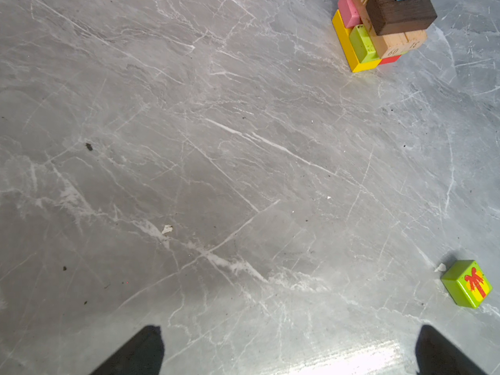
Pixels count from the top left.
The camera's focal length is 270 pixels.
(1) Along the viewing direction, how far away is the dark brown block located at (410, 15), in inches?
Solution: 9.2 inches or so.
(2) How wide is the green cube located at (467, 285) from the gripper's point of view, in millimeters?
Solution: About 34 millimeters across.
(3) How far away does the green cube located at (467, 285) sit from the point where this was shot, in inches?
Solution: The green cube located at (467, 285) sits about 9.3 inches away.
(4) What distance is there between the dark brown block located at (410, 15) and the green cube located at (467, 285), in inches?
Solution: About 9.0 inches, straight-line.
